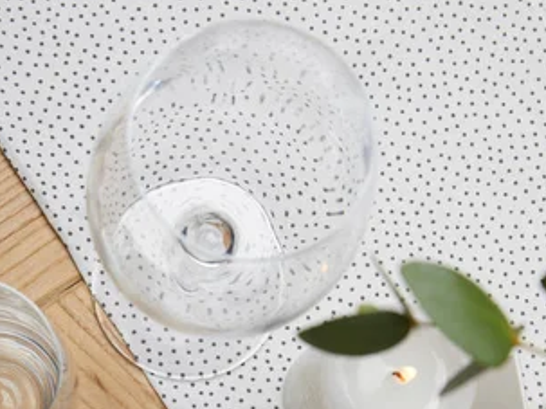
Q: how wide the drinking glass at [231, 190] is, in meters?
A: about 0.117 m
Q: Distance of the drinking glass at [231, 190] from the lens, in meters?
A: about 0.731 m
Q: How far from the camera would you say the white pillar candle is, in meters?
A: about 0.714 m
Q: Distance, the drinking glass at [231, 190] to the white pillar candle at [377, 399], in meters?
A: about 0.114 m
